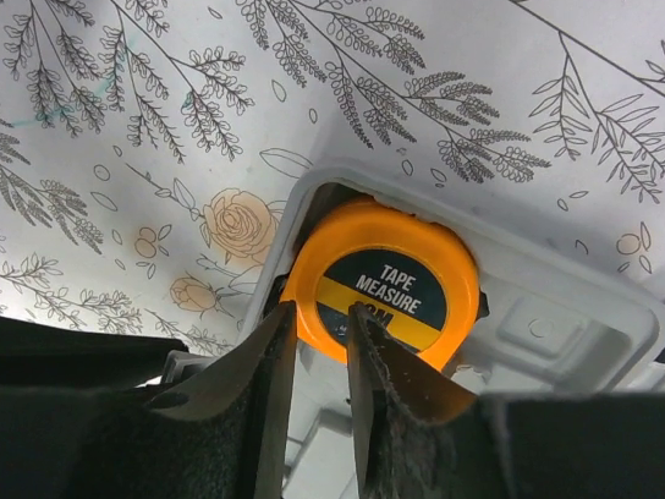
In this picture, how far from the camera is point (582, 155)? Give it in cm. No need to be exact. 14 cm or so.
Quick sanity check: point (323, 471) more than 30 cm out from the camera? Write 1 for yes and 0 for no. 0
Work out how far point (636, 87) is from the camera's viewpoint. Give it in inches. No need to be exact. Roughly 5 in.
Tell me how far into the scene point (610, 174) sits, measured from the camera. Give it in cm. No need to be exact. It's 15 cm away.
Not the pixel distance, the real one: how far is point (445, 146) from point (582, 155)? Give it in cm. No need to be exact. It comes to 4 cm.
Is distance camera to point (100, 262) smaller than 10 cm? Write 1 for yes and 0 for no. 0
